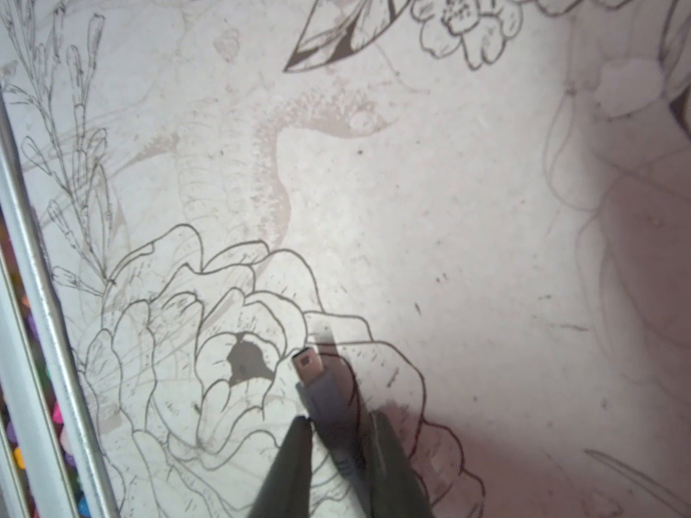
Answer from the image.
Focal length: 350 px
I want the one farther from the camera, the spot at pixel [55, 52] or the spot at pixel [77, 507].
I think the spot at pixel [77, 507].

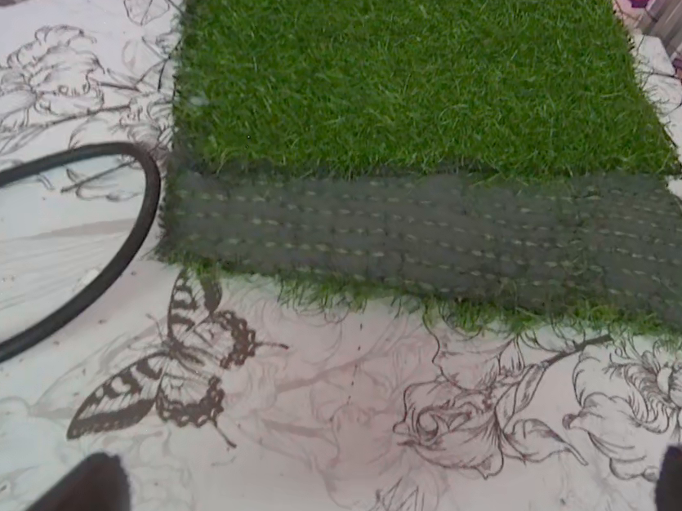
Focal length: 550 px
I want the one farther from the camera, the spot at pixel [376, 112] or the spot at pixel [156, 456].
I think the spot at pixel [376, 112].

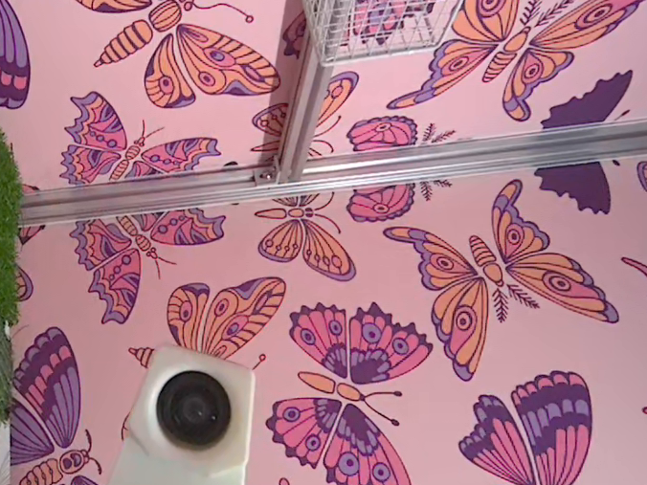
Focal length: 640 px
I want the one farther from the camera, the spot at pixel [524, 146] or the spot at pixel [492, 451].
I think the spot at pixel [524, 146].

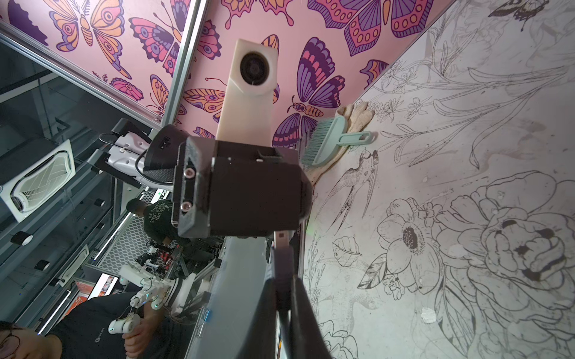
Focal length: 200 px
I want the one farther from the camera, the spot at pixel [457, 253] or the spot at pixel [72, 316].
I think the spot at pixel [72, 316].

